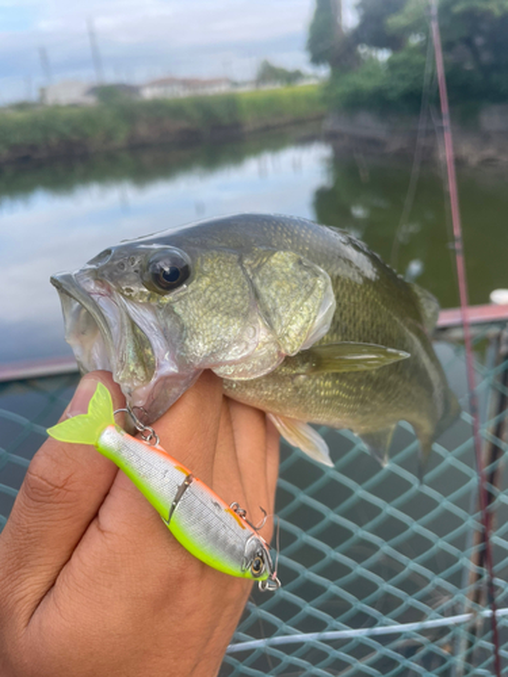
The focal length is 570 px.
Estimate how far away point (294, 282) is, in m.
0.28
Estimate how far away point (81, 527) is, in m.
0.21
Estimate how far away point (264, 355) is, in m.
0.27
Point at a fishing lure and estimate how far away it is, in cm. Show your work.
Location: (175, 494)
Endpoints: (75, 416), (278, 586)
Span in pixels = sqrt((278 - 75)^2 + (586 - 416)^2) = 265 px
Real span ≈ 9.8 cm
Distance from the camera = focal length * real span / span in pixels = 570 * 9.8 / 265 = 21.1 cm
